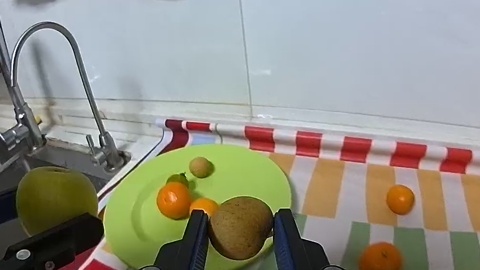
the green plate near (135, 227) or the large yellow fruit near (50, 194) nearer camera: large yellow fruit
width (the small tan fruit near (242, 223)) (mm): 23
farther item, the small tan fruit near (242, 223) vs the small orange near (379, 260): small orange
